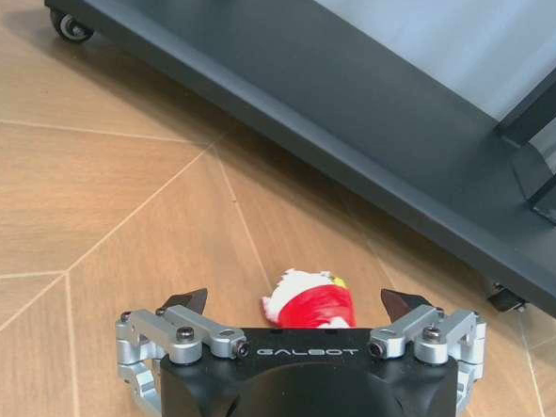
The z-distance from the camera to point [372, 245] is 0.389 m.
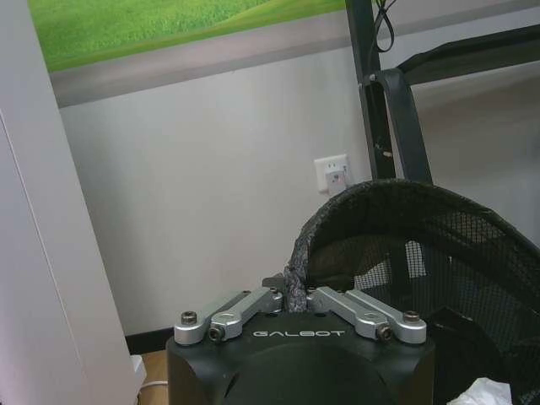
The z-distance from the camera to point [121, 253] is 0.877 m.
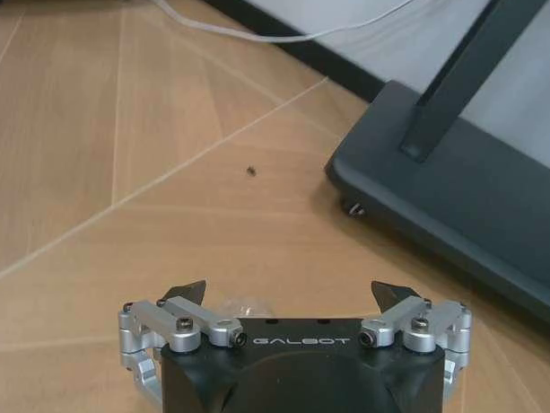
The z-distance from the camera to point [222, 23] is 0.814 m.
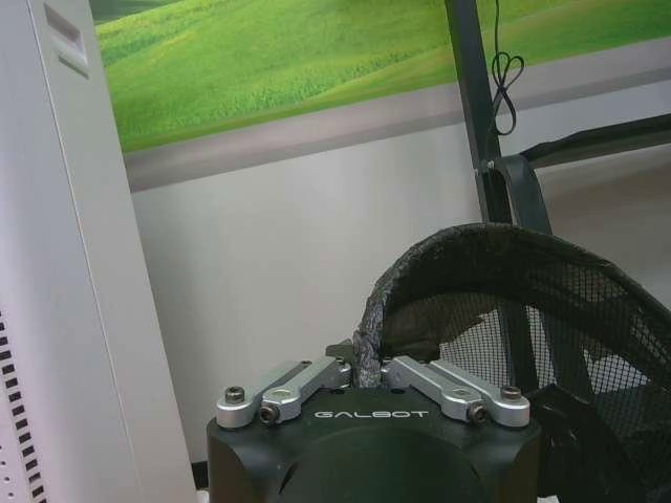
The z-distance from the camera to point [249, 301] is 0.899 m.
